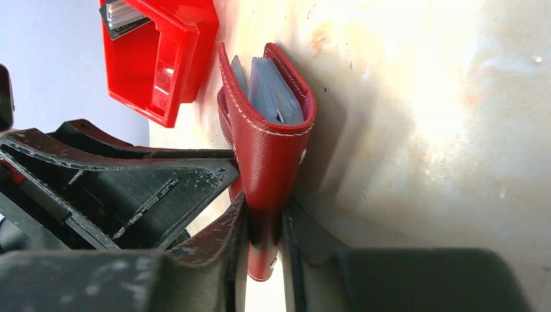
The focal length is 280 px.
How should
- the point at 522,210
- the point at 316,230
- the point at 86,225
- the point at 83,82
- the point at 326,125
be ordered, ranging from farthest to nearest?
1. the point at 83,82
2. the point at 86,225
3. the point at 326,125
4. the point at 316,230
5. the point at 522,210

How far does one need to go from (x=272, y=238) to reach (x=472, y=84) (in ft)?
0.307

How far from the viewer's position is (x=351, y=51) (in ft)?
0.345

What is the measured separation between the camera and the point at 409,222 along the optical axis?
90 millimetres

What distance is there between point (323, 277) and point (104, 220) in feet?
0.511

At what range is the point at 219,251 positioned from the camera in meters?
0.073

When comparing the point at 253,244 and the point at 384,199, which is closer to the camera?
the point at 384,199

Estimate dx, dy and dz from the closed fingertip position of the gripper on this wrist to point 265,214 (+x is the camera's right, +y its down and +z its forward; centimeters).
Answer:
(0.0, 0.3, -3.4)

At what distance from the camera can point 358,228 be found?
109 mm

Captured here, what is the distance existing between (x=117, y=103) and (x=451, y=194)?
693 millimetres

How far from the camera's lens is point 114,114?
0.625m

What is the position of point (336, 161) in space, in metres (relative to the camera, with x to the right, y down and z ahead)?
(0.025, 0.002, 0.117)

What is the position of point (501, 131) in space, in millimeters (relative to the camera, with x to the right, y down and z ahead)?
(54, -6, 66)

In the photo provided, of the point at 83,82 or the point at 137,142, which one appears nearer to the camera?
the point at 83,82

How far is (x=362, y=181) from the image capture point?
0.347 feet

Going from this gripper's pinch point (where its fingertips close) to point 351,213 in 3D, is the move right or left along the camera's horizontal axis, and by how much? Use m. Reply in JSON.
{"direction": "right", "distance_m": 0.034}

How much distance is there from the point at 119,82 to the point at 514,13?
11.61 inches

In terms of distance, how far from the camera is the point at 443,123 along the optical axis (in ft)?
0.257

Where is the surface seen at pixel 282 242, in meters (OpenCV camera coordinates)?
(0.003, 0.035, 0.117)

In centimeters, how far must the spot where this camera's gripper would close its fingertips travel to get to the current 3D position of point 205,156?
6.2

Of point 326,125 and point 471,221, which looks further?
point 326,125

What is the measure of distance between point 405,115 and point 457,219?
0.034m

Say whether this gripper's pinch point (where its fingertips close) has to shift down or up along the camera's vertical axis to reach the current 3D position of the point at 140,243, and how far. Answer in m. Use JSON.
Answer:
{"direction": "down", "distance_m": 0.030}

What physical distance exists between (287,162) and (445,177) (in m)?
0.047

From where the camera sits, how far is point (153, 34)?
0.292 m

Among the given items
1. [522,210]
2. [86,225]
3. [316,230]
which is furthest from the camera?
[86,225]

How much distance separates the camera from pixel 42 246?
0.149 m
